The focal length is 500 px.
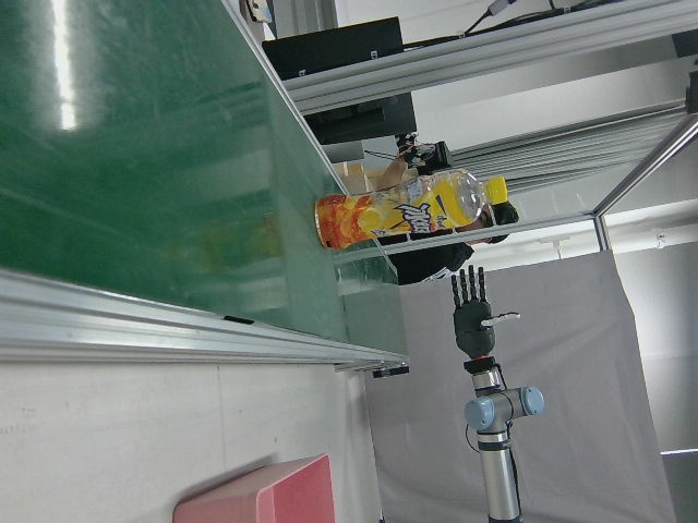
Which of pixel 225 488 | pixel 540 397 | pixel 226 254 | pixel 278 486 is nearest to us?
pixel 226 254

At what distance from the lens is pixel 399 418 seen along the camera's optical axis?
1.782 m

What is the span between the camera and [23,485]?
37.9 cm

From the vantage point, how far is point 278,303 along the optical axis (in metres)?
0.398

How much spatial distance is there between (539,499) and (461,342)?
0.635 meters

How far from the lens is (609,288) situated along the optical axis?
5.687 feet

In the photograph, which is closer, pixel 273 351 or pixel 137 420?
pixel 273 351

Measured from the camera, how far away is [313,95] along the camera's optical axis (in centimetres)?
74.7

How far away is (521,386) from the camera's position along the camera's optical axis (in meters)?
1.735

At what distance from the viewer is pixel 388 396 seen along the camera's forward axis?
1.804 meters

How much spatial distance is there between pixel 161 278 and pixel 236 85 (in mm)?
201

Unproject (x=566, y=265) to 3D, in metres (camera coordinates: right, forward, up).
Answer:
(0.762, 1.780, -0.016)

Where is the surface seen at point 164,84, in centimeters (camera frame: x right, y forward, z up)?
(-9.8, 26.2, 9.2)

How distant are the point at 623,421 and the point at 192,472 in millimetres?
1519

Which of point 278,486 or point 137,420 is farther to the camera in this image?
point 278,486

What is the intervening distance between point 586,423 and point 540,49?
1367 millimetres

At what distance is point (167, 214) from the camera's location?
244mm

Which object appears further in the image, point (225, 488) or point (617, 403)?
point (617, 403)

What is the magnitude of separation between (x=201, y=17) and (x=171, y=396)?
43.2cm

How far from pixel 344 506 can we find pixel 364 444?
1.248ft

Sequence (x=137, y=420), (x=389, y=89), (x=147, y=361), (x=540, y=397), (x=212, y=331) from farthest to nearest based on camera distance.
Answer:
(x=540, y=397), (x=389, y=89), (x=137, y=420), (x=212, y=331), (x=147, y=361)

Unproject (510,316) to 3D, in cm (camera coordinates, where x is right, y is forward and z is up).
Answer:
(45.4, 143.0, -15.8)

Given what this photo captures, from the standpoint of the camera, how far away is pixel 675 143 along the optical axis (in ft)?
3.742
